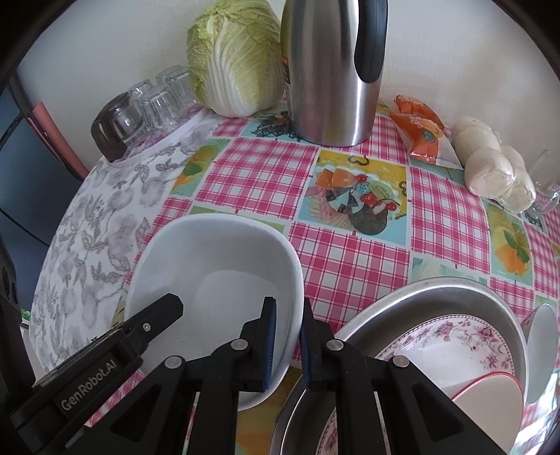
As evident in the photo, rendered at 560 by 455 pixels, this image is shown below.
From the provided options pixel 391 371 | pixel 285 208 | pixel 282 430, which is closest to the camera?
pixel 391 371

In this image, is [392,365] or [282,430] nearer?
[392,365]

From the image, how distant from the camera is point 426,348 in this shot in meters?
0.122

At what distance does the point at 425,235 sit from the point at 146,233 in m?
0.325

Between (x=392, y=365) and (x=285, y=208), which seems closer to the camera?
(x=392, y=365)

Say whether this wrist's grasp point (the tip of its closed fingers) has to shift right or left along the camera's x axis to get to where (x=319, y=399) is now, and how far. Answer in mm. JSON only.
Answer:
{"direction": "right", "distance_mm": 19}

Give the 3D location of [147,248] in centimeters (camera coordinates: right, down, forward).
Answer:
(-9.0, 0.1, 12.3)

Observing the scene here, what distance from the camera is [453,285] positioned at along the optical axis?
12.0 cm

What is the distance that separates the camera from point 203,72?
20.7 cm

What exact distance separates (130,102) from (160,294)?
41.3 cm

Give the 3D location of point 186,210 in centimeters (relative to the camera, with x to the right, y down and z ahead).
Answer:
(-11.6, -4.3, 23.6)

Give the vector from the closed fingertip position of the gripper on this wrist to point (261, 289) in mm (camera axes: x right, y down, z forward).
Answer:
(-17, -5, 27)

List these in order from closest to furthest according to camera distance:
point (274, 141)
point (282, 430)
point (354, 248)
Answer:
1. point (282, 430)
2. point (354, 248)
3. point (274, 141)

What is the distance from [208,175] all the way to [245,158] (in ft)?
0.171

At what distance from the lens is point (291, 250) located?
0.361 ft

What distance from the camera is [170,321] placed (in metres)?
0.122

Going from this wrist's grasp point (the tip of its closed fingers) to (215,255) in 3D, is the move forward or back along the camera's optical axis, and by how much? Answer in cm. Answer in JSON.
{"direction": "forward", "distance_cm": 2.6}

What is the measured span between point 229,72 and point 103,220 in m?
0.289

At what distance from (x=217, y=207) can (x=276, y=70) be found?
213 millimetres

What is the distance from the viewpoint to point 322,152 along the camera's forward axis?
10.10 inches

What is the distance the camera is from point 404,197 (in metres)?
0.214

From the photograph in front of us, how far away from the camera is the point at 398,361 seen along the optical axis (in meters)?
0.064

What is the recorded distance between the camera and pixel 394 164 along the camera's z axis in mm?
236

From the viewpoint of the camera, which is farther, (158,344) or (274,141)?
(274,141)

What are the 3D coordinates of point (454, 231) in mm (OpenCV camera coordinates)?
(196, -17, 190)

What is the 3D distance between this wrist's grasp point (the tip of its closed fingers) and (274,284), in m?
0.025

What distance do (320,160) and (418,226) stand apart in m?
0.140
